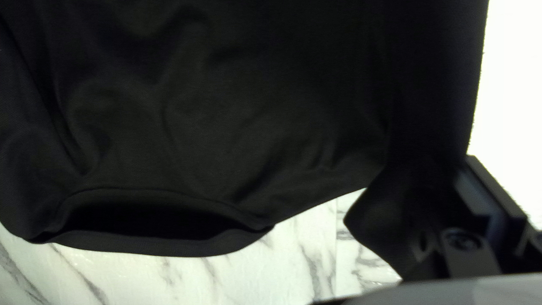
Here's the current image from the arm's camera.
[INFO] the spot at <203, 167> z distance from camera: 297 millimetres.
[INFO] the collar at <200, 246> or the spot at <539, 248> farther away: The collar at <200, 246>.
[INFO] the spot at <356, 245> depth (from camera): 349 millimetres.
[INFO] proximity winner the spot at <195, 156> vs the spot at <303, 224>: The spot at <195, 156>.
